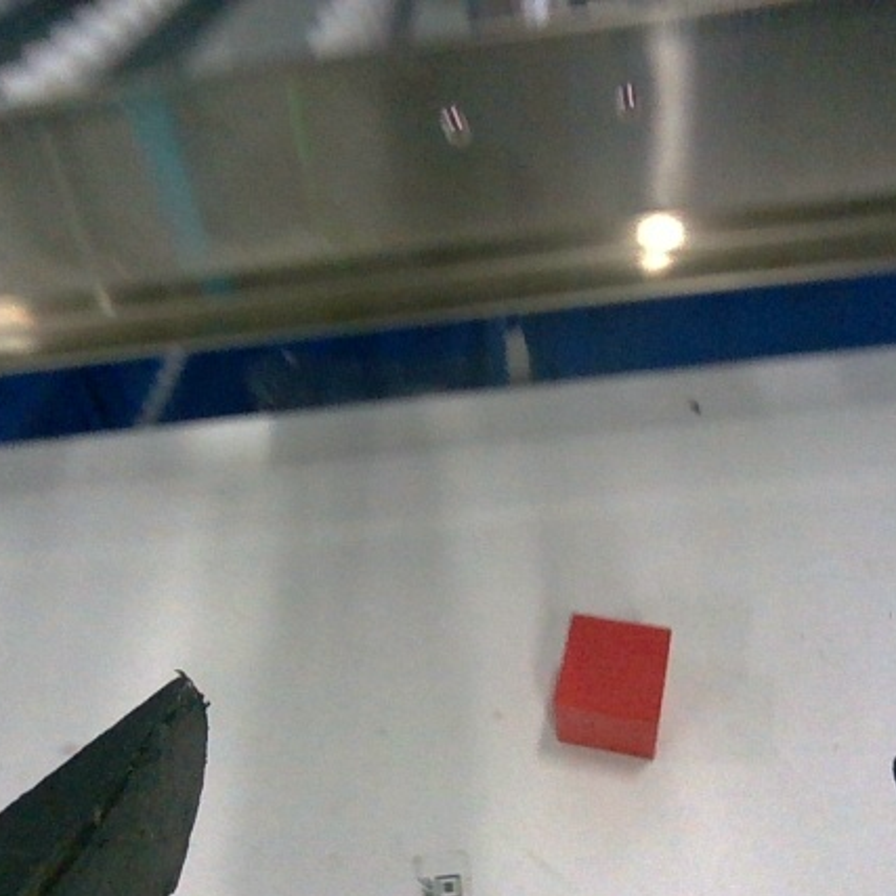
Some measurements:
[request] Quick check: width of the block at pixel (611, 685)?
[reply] 3.5 centimeters
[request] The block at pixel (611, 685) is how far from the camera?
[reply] 28.2 centimeters
